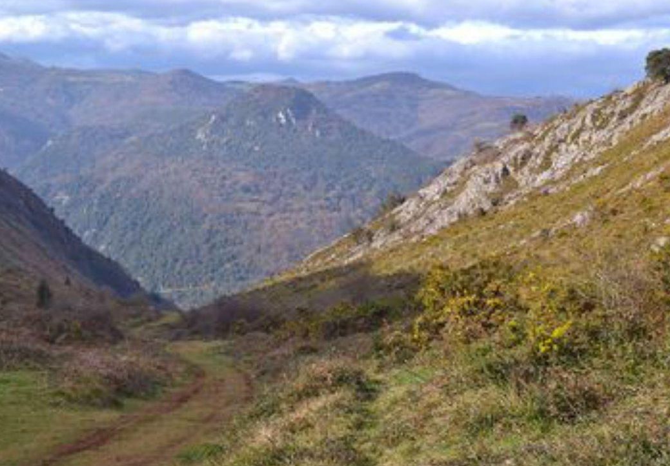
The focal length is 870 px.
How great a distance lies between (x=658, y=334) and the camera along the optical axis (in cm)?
1579

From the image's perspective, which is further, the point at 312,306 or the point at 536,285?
the point at 312,306

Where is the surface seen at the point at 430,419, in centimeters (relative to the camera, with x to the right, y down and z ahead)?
(177, 345, 1617)

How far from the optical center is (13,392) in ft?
93.5

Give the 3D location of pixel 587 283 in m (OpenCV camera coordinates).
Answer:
(5.51, 1.11, 19.14)

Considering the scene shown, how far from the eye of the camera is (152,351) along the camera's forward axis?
52.9 m

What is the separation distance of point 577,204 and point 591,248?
28576mm

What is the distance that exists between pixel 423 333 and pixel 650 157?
4962cm

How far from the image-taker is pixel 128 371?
35.0 m

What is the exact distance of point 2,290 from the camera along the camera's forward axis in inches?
3100

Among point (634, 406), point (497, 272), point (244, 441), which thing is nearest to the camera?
point (634, 406)

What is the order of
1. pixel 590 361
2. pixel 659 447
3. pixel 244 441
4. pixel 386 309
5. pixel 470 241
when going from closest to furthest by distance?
pixel 659 447
pixel 590 361
pixel 244 441
pixel 386 309
pixel 470 241

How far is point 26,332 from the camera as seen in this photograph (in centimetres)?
4678

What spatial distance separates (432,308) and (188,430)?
835 centimetres

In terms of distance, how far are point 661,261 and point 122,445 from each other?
47.6 ft

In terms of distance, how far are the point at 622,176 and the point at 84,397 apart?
5143 centimetres

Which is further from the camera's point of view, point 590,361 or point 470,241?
point 470,241

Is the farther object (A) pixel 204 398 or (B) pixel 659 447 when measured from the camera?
(A) pixel 204 398

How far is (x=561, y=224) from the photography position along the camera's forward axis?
196 feet

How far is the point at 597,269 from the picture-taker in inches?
745

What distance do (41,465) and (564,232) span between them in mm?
40902

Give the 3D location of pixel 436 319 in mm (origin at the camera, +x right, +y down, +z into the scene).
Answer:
(3019, 2577, 26066)

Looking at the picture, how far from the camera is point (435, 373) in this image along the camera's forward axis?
64.5 feet
